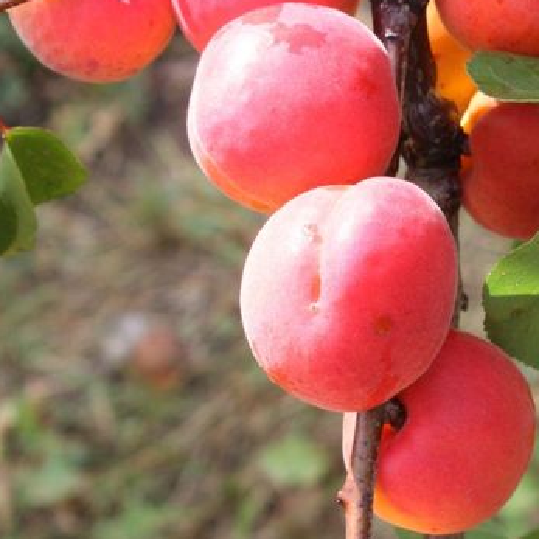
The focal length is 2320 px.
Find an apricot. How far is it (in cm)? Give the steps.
Location: (350, 291)
Opposite edges: (294, 393), (412, 185)
Span in the image = √((412 - 294)² + (393 - 185)²) = 239 px
Actual span ≈ 5.0 cm
Distance = focal length · actual span / span in the image = 2320 · 5.0 / 239 = 48.5 cm
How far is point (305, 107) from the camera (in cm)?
49.3
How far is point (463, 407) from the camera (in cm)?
51.1
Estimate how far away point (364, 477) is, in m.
0.506
